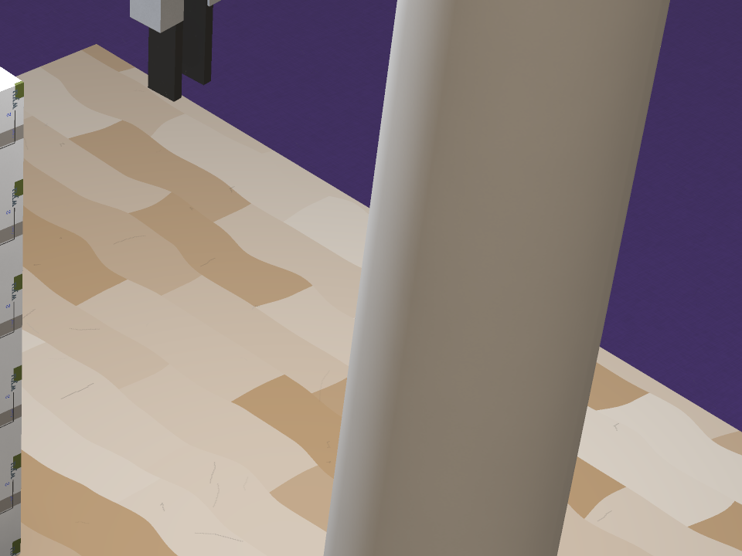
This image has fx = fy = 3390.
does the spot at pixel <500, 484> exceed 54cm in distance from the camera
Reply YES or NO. YES
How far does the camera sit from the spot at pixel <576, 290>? about 95.7cm
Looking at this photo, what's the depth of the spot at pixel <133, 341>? about 195.5cm
